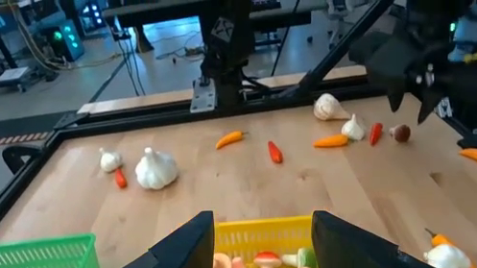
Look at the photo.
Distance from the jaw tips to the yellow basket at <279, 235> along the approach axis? approx. 18.6 centimetres
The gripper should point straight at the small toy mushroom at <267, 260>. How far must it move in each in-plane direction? right by 2.0 centimetres, down by 13.4 centimetres
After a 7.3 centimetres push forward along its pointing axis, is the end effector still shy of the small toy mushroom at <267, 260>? yes
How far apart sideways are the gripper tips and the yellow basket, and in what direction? right by 3.4 centimetres
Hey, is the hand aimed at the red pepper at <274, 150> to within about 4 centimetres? no
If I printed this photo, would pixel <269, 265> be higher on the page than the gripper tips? no
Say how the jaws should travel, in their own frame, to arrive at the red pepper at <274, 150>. right by 4.8 centimetres, down by 7.7 centimetres, forward by 38.8 centimetres
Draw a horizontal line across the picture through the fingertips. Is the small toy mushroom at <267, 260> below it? yes
